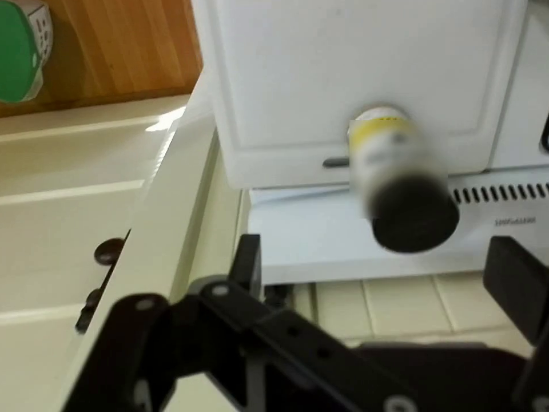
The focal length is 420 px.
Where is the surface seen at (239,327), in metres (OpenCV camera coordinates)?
(-0.008, 0.028, 0.097)

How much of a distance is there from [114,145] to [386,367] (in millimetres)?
1388

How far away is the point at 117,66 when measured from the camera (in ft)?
5.650

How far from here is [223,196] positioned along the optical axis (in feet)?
2.413

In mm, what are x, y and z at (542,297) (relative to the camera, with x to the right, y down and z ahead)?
(80, 27, 122)

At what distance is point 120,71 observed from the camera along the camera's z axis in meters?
1.736

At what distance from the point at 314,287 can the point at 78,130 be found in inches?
49.89

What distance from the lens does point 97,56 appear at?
169.7 centimetres

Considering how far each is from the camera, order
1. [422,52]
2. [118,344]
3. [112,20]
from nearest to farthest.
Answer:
[118,344] → [422,52] → [112,20]

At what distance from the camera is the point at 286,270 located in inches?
18.65

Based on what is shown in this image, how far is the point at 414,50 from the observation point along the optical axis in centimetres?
39.6

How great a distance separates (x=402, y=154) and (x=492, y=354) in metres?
0.256

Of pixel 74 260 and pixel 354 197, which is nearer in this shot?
pixel 354 197

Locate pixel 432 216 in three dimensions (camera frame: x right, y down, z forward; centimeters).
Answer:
(11.8, 0.7, 30.9)

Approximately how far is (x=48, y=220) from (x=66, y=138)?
536mm

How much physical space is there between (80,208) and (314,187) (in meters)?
0.743

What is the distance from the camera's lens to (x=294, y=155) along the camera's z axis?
45.3cm

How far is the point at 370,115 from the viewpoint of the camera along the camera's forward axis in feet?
1.372

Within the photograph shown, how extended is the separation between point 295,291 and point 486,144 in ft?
0.889

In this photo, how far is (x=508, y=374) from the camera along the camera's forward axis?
8.5 centimetres

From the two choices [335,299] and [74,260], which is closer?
[335,299]

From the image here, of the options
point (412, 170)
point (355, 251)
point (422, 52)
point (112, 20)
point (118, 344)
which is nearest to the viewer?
point (118, 344)

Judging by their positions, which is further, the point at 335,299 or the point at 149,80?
the point at 149,80
